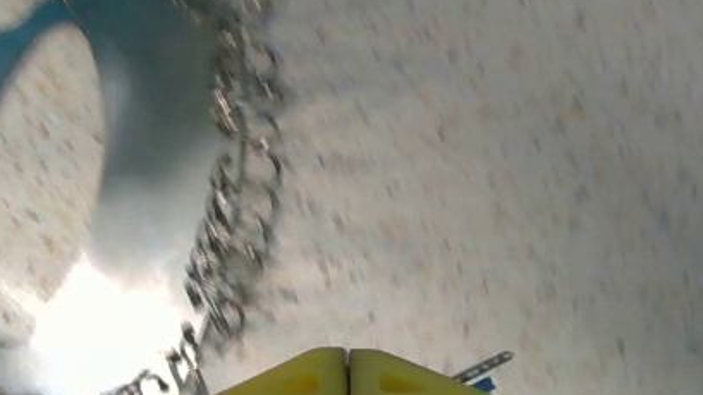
If the robot's other arm moved the blade shows at x=485, y=368 into line with this gripper, toward which side of the image would it move it?

left

Would a 6 inches advance of the gripper push its fingertips past the spot where they're even with the blade shows at x=485, y=368?

Yep.

